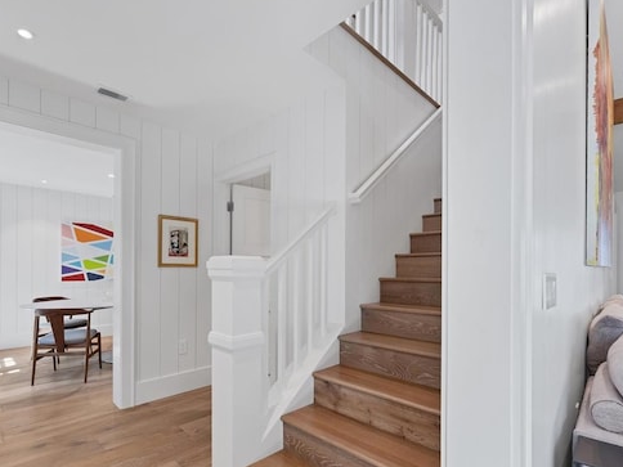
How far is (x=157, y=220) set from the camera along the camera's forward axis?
9.87 ft

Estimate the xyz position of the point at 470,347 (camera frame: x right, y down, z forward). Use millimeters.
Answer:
(401, 294, 964)

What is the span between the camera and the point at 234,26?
73.1 inches

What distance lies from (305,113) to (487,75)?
1.92m

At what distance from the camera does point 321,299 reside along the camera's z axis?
2.41 m

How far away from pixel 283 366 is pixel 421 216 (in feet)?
6.27

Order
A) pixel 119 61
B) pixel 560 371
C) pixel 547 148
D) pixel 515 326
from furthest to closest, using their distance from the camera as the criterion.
1. pixel 119 61
2. pixel 560 371
3. pixel 547 148
4. pixel 515 326

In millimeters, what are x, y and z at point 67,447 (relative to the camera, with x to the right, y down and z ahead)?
(-1532, 1342, 2096)

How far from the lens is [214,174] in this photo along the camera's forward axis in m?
3.48

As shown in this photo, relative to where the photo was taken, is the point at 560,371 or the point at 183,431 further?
the point at 183,431

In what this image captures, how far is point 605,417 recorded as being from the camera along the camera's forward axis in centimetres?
137

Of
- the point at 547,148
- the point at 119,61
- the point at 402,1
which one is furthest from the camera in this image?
the point at 402,1

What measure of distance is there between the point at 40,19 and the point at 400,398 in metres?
2.52

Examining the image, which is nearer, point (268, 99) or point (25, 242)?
point (268, 99)

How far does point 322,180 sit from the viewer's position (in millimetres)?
2598

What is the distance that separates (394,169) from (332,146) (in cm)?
62

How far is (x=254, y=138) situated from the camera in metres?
3.15

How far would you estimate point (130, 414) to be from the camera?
2591 mm

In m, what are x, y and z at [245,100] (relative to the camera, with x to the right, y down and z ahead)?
(-0.51, -0.99, 2.72)

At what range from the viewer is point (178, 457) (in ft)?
6.71

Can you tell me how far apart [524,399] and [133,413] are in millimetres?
2712

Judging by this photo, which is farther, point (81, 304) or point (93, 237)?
point (93, 237)

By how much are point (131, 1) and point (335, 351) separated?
215 centimetres
